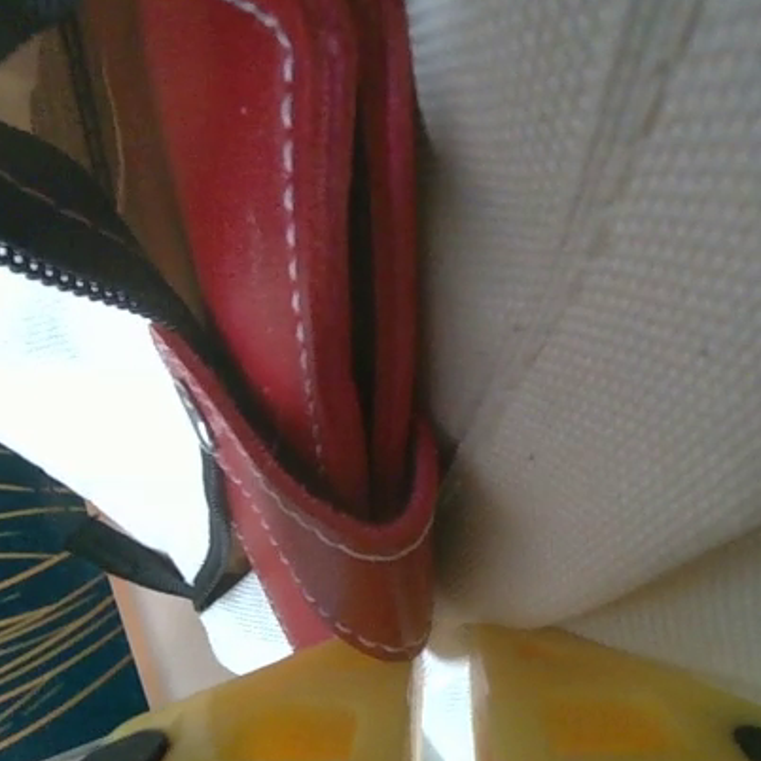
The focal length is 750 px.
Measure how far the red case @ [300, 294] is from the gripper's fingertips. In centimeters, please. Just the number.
5.0

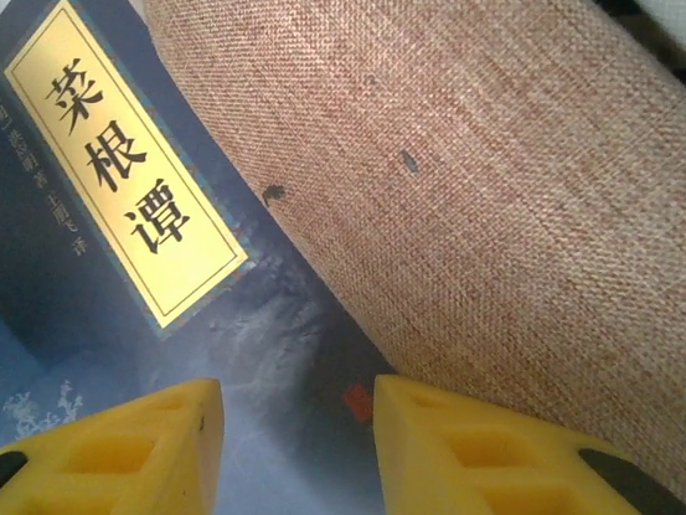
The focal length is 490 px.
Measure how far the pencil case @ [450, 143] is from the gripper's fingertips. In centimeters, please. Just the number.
5.5

